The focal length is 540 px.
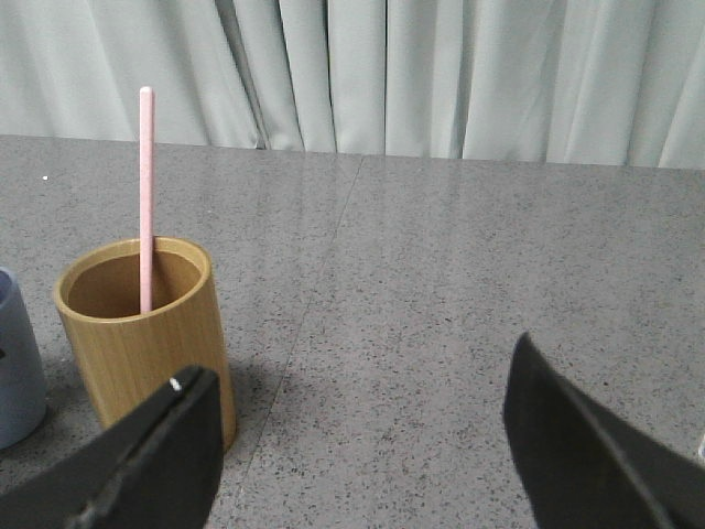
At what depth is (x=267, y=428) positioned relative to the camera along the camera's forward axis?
37.0 cm

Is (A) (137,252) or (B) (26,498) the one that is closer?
(B) (26,498)

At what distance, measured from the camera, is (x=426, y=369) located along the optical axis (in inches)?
16.36

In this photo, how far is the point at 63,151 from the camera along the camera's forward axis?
799 millimetres

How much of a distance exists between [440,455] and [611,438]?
0.952ft

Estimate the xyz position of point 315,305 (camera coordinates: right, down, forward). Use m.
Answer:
(-0.030, 0.048, 0.485)

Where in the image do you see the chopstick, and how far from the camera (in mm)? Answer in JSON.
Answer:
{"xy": [144, 187], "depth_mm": 305}

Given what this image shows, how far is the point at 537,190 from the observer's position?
678 millimetres

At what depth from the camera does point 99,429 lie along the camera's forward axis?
372 millimetres

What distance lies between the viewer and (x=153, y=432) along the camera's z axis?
0.280 feet

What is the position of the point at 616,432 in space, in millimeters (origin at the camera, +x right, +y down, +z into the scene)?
(40, 27, 82)

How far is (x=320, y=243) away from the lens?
578 millimetres

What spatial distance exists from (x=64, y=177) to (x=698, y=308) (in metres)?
0.738

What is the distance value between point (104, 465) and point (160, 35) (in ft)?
2.524

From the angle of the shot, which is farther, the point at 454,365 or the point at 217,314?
the point at 454,365

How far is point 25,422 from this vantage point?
0.359 m

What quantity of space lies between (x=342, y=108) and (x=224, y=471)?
21.15 inches

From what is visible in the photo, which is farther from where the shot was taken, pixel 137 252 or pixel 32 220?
pixel 32 220
